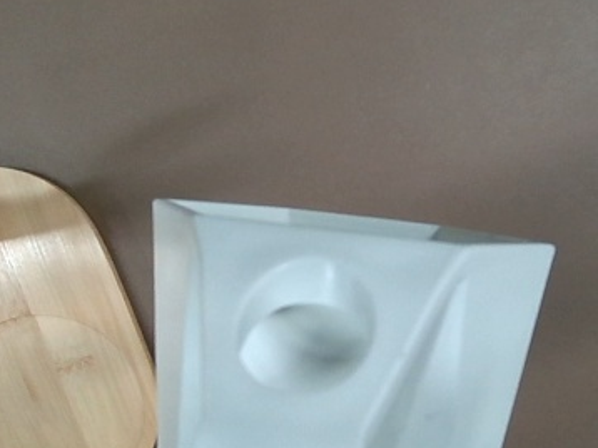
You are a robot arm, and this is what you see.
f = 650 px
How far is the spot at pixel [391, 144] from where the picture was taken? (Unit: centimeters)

42.4

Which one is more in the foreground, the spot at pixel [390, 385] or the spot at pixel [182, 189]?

spot at pixel [390, 385]

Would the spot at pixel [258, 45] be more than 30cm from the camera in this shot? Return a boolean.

true

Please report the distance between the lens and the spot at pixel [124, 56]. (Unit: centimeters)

41.4

